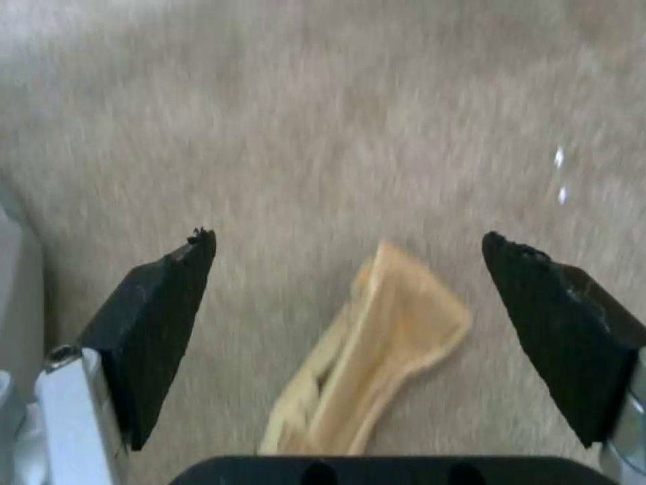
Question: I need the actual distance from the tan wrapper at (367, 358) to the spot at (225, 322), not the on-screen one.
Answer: roughly 110mm

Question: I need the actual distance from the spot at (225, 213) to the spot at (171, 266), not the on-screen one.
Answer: roughly 178mm

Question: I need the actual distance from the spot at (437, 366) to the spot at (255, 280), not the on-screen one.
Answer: roughly 136mm

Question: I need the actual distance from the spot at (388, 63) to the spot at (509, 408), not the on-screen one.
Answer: roughly 237mm

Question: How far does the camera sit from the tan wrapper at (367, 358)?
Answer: roughly 184mm

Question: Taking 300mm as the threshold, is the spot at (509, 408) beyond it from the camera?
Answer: no

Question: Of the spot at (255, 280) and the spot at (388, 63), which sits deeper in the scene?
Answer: the spot at (388, 63)

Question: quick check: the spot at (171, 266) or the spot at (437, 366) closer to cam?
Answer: the spot at (171, 266)

